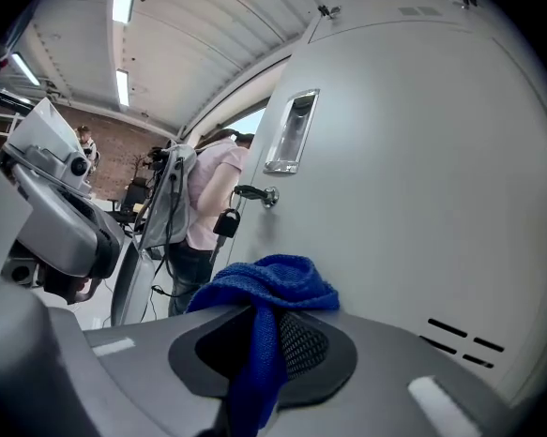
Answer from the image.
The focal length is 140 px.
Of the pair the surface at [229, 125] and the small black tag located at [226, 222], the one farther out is the surface at [229, 125].
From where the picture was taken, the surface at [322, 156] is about 108mm away.
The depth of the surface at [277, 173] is 136mm.
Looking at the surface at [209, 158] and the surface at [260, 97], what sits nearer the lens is the surface at [209, 158].
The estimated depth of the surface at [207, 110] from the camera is 2147mm.
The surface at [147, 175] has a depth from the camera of 2952mm.
